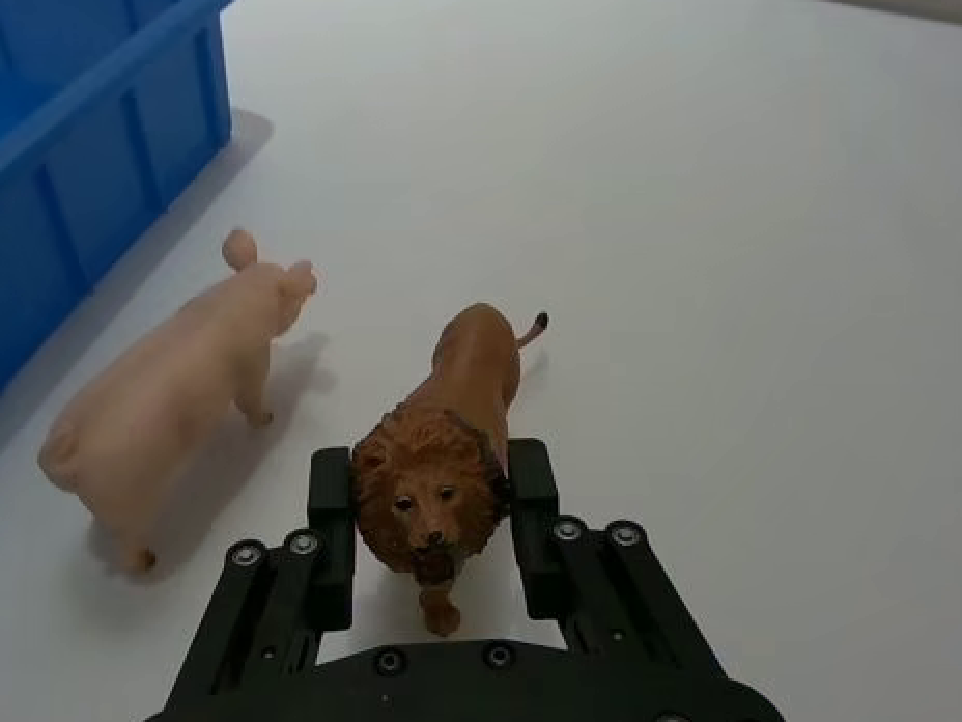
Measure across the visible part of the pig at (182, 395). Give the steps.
Physical span ~ 8.3 cm
Endpoints: (89, 511), (287, 267)
Span in pixels = sqrt((287 - 89)**2 + (511 - 267)**2) = 314 px
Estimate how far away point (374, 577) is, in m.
0.21
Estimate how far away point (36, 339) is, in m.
0.26
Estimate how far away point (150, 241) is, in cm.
30.5
